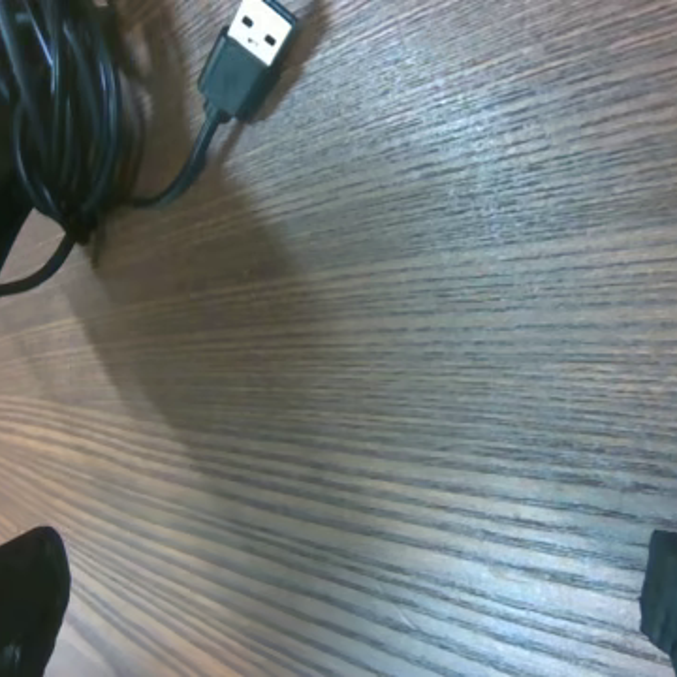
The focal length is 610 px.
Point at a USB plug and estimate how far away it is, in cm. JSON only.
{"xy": [239, 76], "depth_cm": 14.9}
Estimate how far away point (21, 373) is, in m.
0.313
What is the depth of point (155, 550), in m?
0.248
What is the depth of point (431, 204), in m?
0.126
